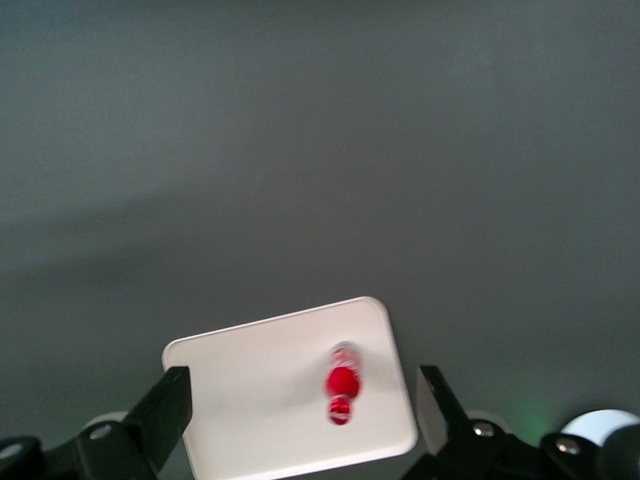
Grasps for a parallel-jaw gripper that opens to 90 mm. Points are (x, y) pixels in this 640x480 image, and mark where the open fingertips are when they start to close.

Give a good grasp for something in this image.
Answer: [[315, 400], [371, 395]]

